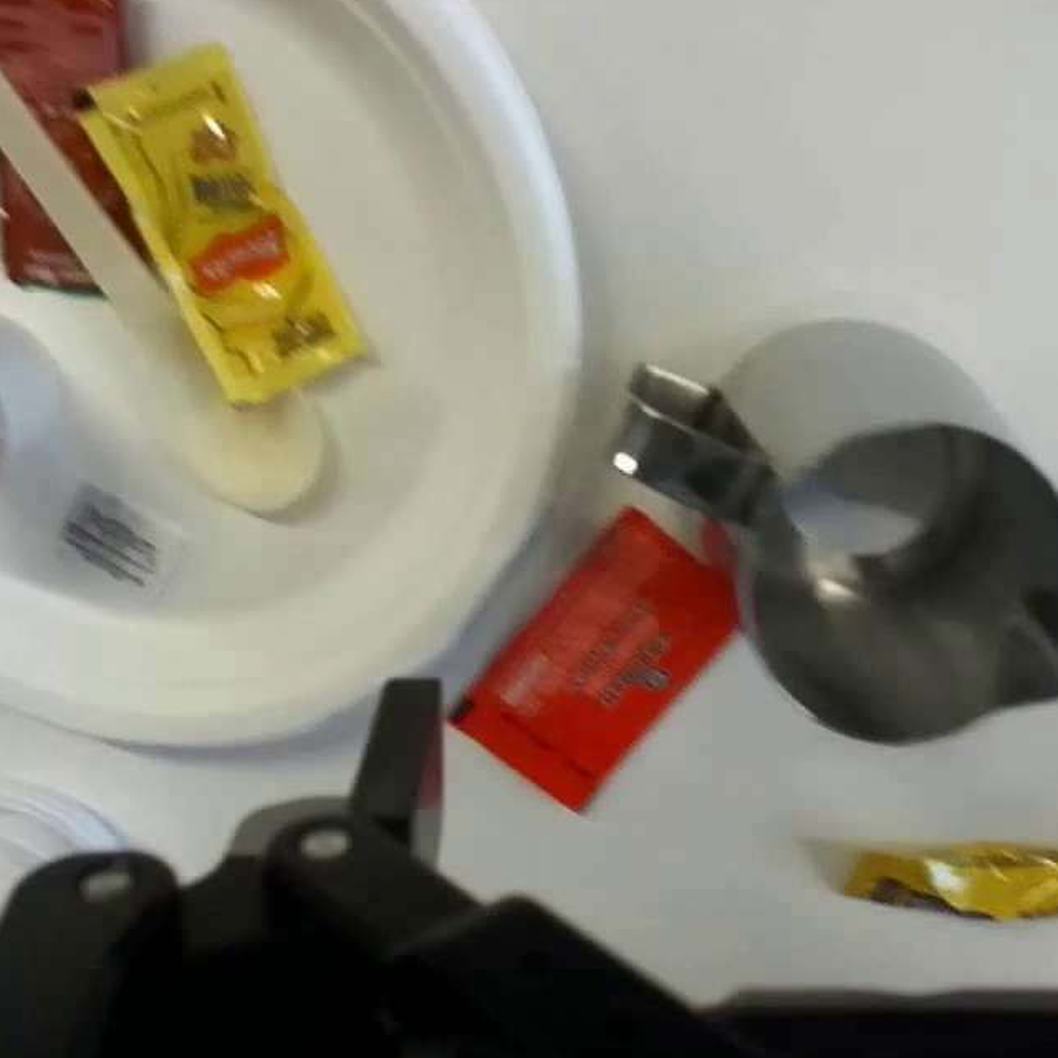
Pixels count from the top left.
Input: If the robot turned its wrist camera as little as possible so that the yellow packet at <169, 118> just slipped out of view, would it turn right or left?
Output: right
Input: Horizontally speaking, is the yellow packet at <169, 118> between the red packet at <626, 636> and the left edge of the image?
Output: yes
